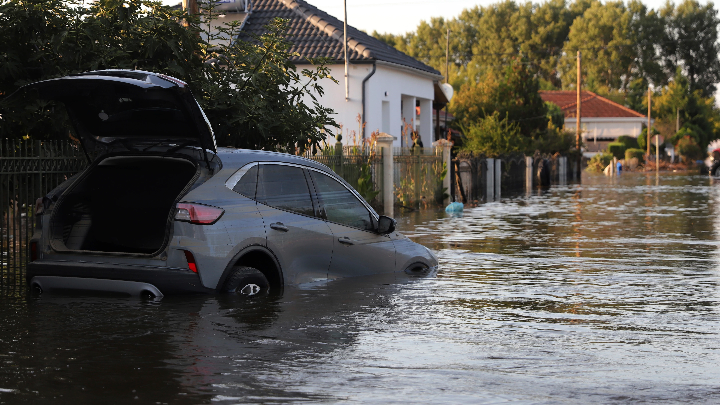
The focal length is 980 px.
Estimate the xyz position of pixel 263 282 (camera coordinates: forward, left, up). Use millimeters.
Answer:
(8806, 867, -723)

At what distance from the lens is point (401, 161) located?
81.9 feet

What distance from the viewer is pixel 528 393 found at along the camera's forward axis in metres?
5.72

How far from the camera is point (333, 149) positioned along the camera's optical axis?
2099 cm

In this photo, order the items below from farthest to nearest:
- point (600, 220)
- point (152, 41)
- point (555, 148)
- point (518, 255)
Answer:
point (555, 148) → point (600, 220) → point (518, 255) → point (152, 41)

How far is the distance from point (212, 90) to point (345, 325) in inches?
230

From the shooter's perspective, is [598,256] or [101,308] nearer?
[101,308]

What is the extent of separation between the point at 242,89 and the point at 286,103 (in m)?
0.72

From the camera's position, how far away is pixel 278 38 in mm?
13950

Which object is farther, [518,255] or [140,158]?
[518,255]

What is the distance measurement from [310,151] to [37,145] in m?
9.53

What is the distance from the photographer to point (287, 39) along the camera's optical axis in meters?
28.9

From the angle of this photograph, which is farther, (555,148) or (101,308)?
(555,148)

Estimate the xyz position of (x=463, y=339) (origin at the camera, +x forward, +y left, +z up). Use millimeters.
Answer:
(7502, -791, -1045)

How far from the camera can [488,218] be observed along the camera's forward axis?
23441 millimetres

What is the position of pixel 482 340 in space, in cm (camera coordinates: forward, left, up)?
(748, -93, -105)

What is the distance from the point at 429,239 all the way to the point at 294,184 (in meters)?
8.08

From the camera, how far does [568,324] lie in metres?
8.26

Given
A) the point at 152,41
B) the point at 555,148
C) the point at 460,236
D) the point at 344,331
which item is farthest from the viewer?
the point at 555,148

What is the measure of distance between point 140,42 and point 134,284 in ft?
17.0

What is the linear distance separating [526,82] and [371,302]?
48795 mm

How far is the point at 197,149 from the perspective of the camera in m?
8.54

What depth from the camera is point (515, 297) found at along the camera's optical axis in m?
9.99
